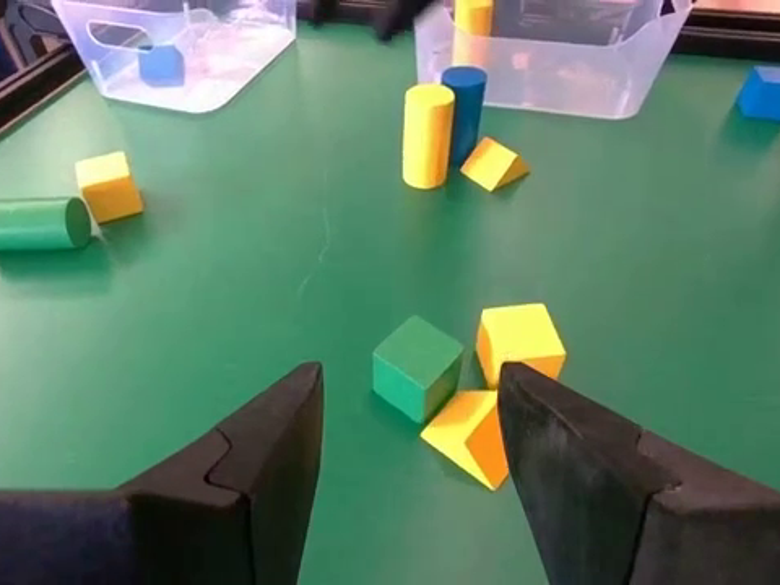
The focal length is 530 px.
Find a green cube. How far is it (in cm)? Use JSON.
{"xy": [416, 366], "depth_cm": 22.4}
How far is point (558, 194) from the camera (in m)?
0.352
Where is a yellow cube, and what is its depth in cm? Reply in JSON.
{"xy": [519, 338], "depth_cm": 23.2}
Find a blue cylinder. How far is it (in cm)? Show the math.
Location: (463, 98)
Edges: (463, 67), (463, 161)
Apparent span = 161 - 67 = 94 px
True span ≈ 6.1 cm
Depth = focal length · true span / apparent span = 530 · 6.1 / 94 = 34.4 cm
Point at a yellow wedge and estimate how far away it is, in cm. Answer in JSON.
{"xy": [468, 437], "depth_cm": 21.4}
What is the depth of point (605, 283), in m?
0.297
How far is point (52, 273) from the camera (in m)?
0.314
